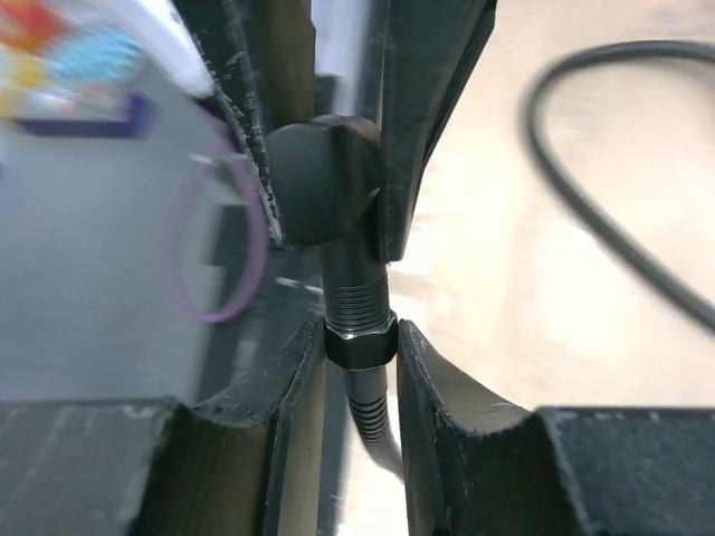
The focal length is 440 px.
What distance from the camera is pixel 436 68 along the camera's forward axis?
0.088 meters

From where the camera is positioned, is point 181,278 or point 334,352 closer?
point 334,352

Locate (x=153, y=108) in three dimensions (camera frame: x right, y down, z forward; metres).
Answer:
(-0.255, -0.199, 0.523)

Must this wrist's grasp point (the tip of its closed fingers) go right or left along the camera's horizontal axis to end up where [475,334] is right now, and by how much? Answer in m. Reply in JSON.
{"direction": "right", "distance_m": 0.089}

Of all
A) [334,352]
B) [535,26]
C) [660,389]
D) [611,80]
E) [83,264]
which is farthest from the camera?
[83,264]

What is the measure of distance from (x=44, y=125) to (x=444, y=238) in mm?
499

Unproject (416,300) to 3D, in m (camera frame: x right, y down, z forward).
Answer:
(0.042, 0.022, 0.375)

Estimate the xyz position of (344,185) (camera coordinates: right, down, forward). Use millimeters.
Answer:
(-5, -19, 96)

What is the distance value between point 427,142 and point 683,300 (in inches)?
11.99

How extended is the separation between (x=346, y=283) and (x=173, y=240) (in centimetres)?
38.4

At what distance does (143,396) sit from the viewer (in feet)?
1.329

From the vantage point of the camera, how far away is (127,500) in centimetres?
3.1

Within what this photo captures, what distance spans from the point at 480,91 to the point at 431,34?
0.376 m

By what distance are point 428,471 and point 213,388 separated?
358 millimetres

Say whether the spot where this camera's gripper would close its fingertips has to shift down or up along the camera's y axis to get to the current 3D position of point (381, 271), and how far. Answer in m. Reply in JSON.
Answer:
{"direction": "up", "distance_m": 0.019}

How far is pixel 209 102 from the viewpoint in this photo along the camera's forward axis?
0.314 metres

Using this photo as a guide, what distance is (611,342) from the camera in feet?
1.068

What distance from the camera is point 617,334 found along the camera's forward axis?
12.84 inches

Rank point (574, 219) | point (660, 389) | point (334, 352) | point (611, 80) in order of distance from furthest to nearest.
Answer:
point (611, 80) → point (574, 219) → point (660, 389) → point (334, 352)

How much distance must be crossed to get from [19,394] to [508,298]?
488mm

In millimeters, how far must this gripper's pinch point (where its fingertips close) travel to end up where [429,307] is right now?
228

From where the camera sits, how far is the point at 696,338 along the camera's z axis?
0.311 metres

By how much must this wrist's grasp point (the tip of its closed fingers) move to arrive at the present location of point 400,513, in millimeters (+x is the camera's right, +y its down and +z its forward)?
(27, 161, 178)

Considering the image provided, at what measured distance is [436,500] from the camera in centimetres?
6.4

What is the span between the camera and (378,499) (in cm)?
33.4

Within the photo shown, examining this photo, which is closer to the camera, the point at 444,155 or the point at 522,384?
the point at 522,384

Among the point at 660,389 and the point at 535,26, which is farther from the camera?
the point at 535,26
